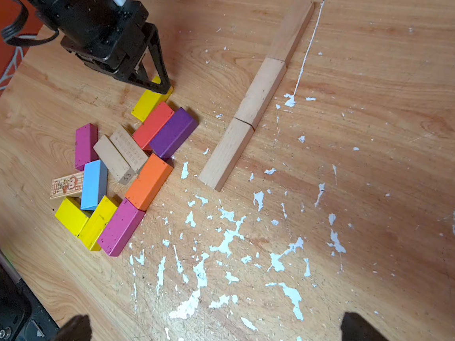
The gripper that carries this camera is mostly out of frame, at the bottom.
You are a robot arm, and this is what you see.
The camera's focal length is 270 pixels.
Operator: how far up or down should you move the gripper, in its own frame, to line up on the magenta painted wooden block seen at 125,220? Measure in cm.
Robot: down 9.4
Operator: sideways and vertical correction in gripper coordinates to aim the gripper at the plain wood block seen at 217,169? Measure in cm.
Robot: left 0.1 / down 3.2
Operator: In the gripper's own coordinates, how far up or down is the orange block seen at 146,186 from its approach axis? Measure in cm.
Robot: down 6.1
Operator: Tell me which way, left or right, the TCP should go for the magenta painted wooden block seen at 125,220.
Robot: left
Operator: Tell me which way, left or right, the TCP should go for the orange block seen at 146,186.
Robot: left
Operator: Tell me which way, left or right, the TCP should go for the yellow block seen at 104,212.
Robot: left
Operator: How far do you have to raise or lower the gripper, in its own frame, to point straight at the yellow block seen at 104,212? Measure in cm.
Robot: down 9.5
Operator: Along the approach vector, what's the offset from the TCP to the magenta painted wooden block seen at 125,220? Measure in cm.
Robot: 19.6
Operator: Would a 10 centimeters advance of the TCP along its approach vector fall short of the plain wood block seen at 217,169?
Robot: yes
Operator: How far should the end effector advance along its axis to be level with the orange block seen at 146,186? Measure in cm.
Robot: 21.5
